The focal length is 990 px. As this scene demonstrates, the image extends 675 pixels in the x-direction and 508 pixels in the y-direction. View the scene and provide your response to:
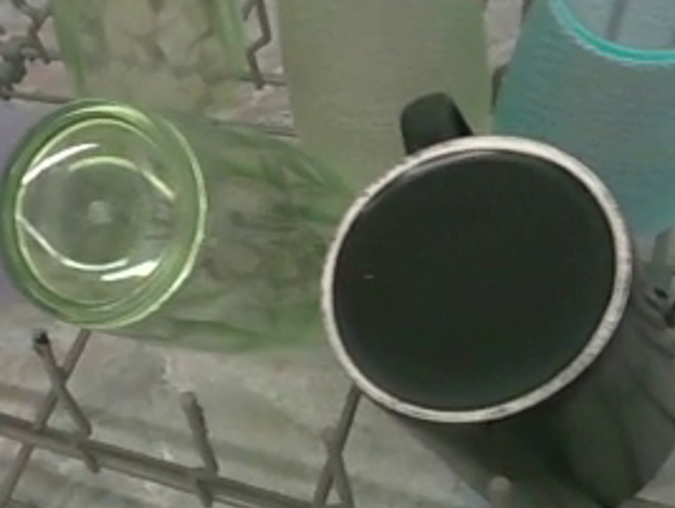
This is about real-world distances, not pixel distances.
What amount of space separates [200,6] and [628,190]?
178 mm

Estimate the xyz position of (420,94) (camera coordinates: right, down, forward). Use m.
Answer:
(0.028, -0.055, 0.347)

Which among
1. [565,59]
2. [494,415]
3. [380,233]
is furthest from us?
[565,59]

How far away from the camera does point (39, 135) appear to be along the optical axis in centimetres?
26.0

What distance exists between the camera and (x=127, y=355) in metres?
0.409

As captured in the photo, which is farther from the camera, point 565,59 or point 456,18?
point 456,18

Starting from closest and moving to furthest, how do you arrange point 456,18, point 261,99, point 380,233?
1. point 380,233
2. point 456,18
3. point 261,99

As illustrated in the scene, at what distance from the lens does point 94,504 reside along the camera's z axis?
0.371 m

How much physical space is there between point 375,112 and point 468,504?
140 mm

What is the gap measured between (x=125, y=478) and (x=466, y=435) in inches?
6.89

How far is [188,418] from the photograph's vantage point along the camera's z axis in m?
0.362

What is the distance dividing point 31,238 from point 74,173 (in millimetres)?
21

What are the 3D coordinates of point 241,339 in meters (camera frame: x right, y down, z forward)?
(-0.031, 0.027, 0.318)

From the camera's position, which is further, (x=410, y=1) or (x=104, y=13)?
(x=104, y=13)

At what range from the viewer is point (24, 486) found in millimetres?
379

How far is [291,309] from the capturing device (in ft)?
1.053

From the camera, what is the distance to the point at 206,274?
0.262 meters

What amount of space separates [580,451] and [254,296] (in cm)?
9.8

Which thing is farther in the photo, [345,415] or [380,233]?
[345,415]

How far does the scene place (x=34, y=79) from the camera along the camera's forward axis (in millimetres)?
483

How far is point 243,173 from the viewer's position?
0.276 m

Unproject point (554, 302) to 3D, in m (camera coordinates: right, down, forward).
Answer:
(0.051, 0.011, 0.247)

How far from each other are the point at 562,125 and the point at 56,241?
165mm
